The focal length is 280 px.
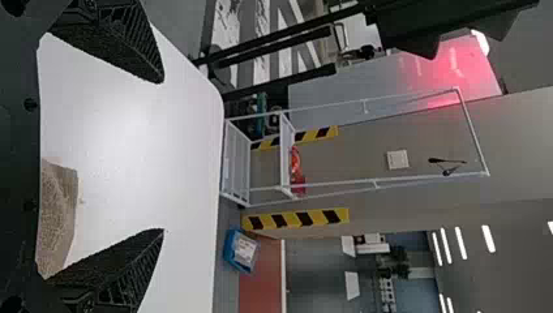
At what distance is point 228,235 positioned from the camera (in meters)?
1.91

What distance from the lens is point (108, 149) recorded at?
29.2 cm

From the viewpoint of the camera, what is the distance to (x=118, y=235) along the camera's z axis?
285 millimetres

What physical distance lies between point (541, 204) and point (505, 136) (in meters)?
0.42

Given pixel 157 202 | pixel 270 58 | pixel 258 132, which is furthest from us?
pixel 270 58

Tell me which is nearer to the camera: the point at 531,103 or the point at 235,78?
the point at 531,103

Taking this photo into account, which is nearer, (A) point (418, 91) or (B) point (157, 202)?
(B) point (157, 202)

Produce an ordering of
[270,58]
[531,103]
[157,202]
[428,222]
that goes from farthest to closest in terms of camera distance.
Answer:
[270,58] → [428,222] → [531,103] → [157,202]

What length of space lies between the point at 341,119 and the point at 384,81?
449 mm

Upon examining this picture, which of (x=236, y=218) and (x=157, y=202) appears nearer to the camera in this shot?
(x=157, y=202)

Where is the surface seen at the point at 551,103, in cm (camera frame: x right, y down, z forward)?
(161.1, -30.3, 164.5)

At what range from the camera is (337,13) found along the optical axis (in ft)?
5.04

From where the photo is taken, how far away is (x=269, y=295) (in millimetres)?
2434

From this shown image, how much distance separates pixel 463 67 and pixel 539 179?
0.88 meters

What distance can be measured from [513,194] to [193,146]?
6.028 feet

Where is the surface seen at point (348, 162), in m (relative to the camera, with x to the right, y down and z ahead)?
(0.509, 0.050, 1.991)

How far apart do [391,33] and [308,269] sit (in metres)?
3.00

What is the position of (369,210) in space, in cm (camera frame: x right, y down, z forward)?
(60.1, 35.8, 182.2)

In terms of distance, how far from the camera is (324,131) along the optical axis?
2166 millimetres

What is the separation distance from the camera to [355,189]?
69.47 inches

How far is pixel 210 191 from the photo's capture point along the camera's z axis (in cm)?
43.6

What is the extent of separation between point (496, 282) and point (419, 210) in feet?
16.05

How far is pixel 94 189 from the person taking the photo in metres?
0.27
